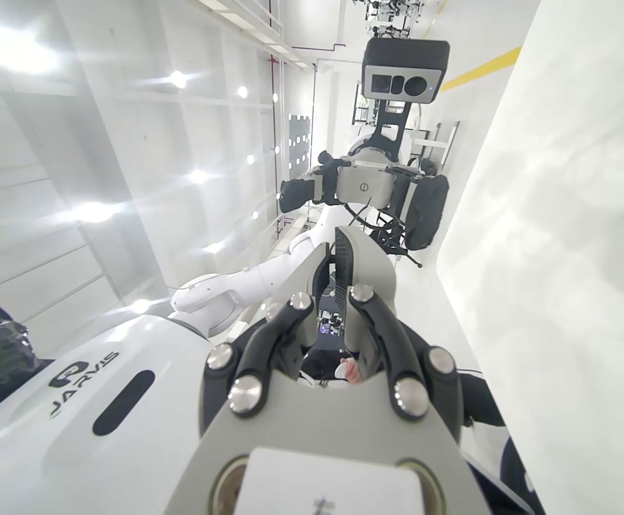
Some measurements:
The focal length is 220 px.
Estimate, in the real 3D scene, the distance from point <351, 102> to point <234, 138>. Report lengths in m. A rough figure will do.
About 3.3 metres apart.
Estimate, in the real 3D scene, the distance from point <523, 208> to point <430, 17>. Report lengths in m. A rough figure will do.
About 6.2 metres apart.
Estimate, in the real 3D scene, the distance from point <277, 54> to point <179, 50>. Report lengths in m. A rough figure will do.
About 2.8 metres apart.
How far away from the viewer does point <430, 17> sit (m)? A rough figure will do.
It's roughly 4.3 metres from the lens.
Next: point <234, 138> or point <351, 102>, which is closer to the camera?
I'd say point <234, 138>.
